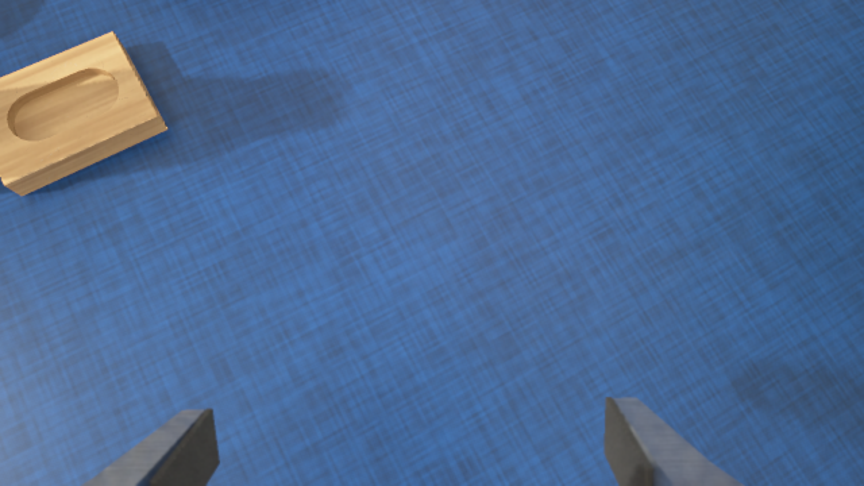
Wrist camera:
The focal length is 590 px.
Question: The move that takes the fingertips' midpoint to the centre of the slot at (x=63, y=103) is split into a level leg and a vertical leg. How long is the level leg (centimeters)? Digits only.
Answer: 21.1

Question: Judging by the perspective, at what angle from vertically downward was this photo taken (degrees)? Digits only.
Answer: 17

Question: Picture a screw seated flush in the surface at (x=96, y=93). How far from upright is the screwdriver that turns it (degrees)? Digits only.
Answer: 0

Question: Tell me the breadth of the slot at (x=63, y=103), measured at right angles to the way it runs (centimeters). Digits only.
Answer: 2.6

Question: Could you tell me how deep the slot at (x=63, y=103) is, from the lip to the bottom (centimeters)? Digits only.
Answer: 0.6

